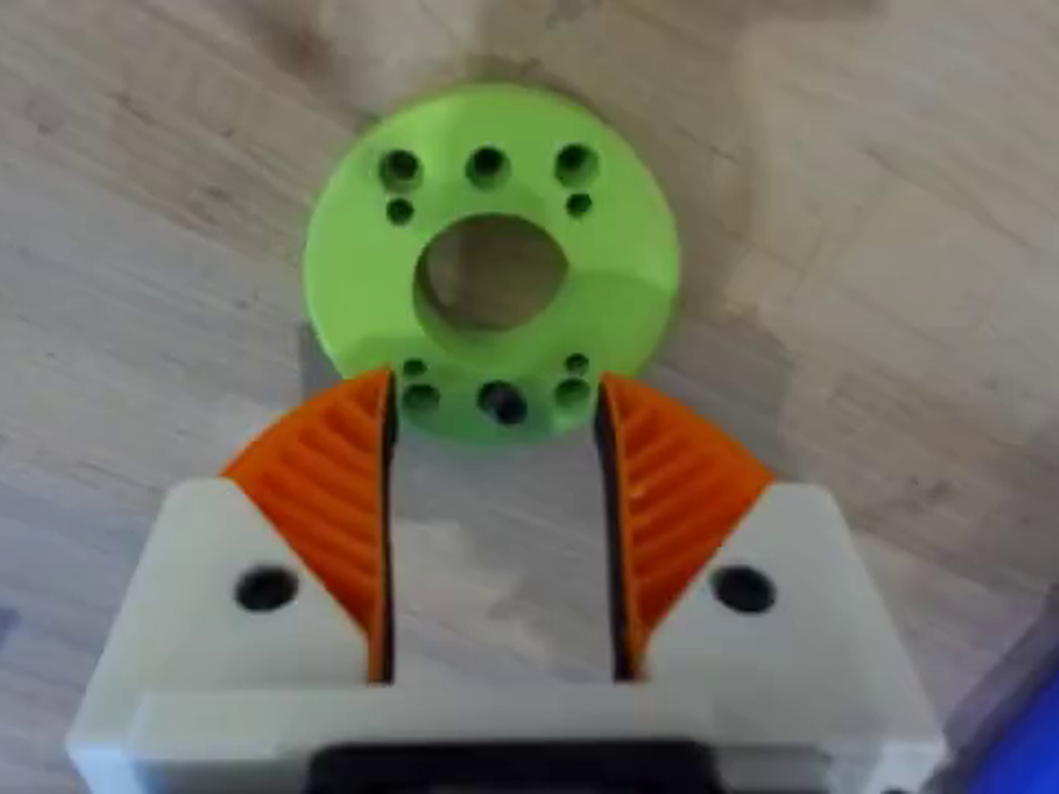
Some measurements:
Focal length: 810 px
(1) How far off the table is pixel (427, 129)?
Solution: Roughly 2.0 cm
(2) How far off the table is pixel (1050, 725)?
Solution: Roughly 2.7 cm
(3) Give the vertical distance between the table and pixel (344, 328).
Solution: Roughly 1.8 cm
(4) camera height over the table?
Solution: Roughly 20.5 cm
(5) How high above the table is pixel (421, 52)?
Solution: Roughly 0.0 cm
